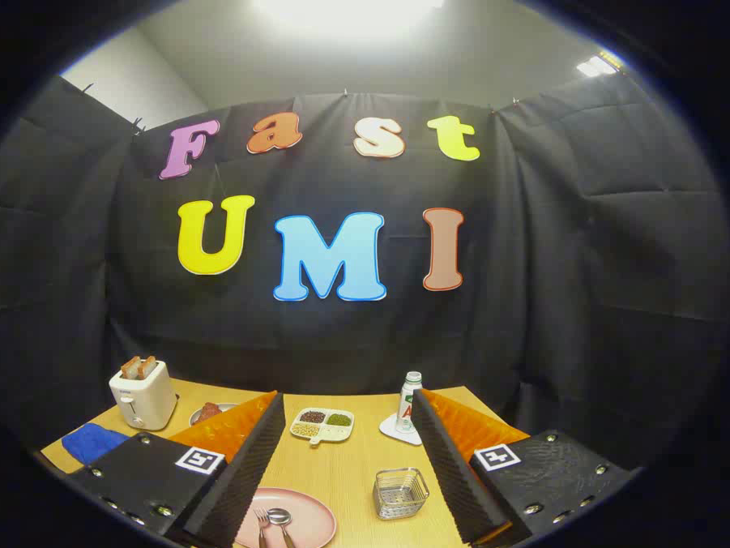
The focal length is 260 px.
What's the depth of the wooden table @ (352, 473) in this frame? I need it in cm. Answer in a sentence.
Looking through the camera, the wooden table @ (352, 473) is about 37.8 cm away.
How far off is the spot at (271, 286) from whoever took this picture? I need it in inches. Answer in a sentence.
The spot at (271, 286) is at a depth of 29.9 in.
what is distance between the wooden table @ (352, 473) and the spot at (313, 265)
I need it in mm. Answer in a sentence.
The wooden table @ (352, 473) and the spot at (313, 265) sit about 651 mm from each other.
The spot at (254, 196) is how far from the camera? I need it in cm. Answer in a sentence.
The depth of the spot at (254, 196) is 76.6 cm.
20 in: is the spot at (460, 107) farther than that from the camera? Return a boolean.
true
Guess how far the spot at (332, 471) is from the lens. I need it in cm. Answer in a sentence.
From the viewpoint of this photo, the spot at (332, 471) is 38.2 cm away.
